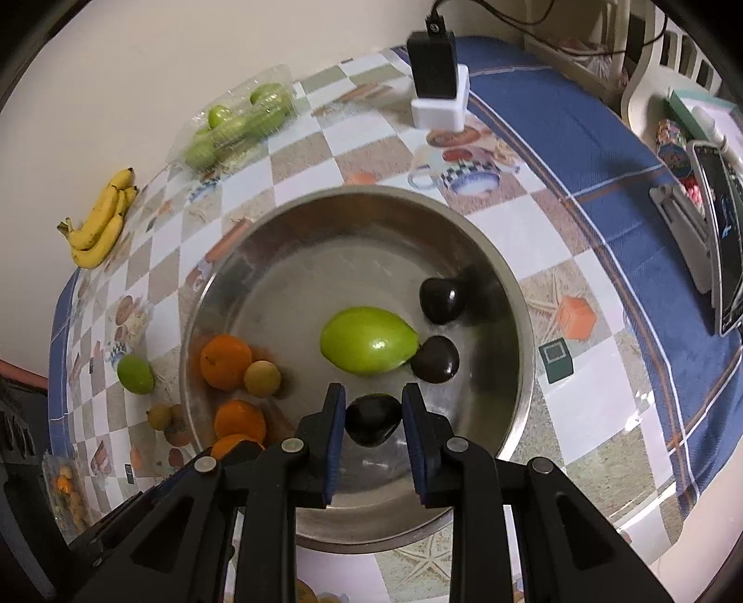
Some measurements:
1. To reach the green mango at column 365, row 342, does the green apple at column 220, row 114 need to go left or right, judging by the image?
right
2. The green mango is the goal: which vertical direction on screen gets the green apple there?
down
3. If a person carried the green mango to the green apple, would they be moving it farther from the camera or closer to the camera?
farther
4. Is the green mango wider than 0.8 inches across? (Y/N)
Y
